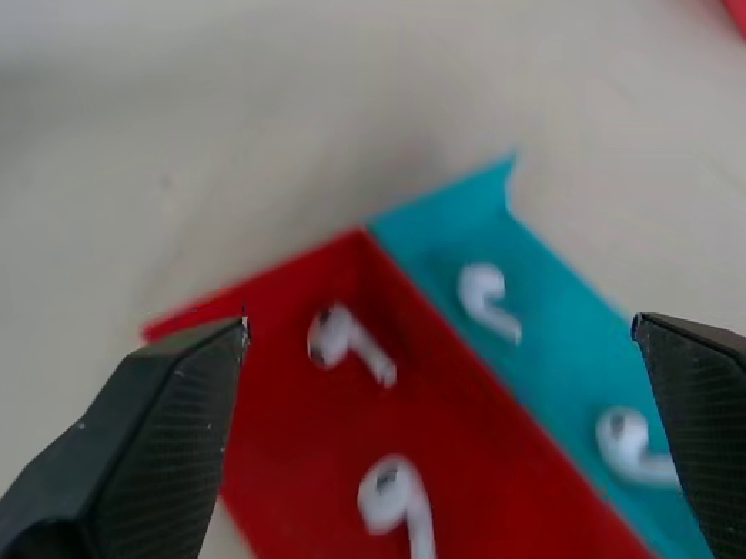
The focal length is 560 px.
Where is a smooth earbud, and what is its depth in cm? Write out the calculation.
Position in the image: (479, 288)
Edges: (473, 264), (497, 333)
Apparent size = √((497 - 473)² + (333 - 264)²) = 73 px
Actual size ≈ 2.7 cm
Depth = focal length × actual size / apparent size = 560 × 2.7 / 73 = 20.7 cm
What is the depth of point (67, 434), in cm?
6.3
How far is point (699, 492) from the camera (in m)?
0.081
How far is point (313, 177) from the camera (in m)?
0.255
